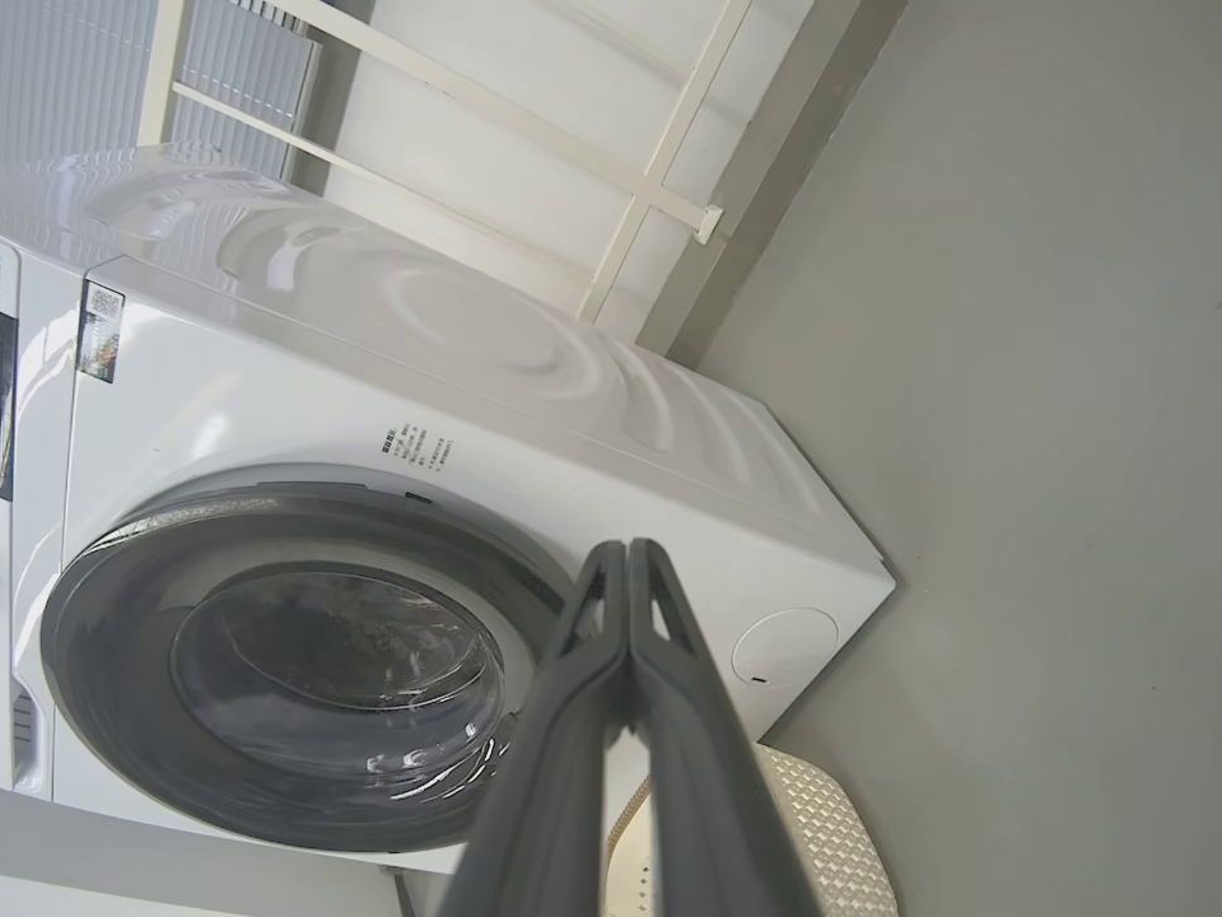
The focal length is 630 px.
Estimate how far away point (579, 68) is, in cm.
101.3
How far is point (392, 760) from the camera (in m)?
0.63
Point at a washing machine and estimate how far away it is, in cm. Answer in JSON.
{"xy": [283, 456], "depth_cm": 43.1}
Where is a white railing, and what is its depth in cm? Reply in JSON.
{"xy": [498, 110], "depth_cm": 100.0}
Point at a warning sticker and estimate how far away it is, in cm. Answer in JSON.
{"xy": [102, 301], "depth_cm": 37.2}
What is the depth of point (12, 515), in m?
0.44
